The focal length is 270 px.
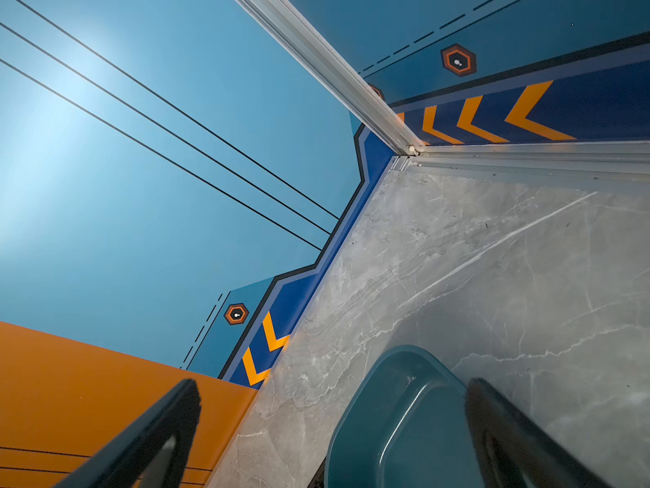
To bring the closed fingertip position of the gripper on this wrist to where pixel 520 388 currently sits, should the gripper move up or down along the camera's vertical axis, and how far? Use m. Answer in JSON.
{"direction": "down", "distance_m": 0.065}

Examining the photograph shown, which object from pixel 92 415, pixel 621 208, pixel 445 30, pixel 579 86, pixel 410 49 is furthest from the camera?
pixel 92 415

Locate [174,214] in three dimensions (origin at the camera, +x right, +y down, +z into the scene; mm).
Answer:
(-254, -48, 469)

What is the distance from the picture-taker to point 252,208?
51.1 cm

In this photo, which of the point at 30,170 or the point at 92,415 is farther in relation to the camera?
the point at 92,415

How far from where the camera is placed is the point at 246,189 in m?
0.499

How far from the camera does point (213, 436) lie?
24.06 inches

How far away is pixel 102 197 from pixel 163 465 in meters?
0.470

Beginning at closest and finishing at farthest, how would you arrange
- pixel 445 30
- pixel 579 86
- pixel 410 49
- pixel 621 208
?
pixel 621 208, pixel 579 86, pixel 445 30, pixel 410 49

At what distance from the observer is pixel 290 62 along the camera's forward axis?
466 mm

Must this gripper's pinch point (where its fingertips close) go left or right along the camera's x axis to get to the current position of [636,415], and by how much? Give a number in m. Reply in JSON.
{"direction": "right", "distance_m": 0.198}

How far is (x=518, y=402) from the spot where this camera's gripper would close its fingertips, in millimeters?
217

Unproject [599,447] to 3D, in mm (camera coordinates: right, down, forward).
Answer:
(182, 125, 181)

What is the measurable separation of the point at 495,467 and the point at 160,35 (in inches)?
21.74

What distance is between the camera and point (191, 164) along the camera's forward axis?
457 mm

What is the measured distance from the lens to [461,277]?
1.029 ft

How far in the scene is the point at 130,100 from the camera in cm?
40.7

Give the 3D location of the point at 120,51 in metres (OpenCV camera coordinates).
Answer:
(-0.289, -0.257, 0.388)

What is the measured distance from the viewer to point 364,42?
38.8 centimetres

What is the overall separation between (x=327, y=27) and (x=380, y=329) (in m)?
0.425

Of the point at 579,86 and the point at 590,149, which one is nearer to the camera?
the point at 579,86

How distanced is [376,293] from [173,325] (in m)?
0.378

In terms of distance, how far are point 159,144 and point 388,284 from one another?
410 mm

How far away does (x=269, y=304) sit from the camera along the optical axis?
576mm

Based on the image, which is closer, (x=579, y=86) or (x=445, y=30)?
(x=579, y=86)

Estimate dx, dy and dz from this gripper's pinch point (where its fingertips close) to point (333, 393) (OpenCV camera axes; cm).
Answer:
(1.2, 15.3, 30.4)

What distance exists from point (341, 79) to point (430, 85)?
0.162 metres
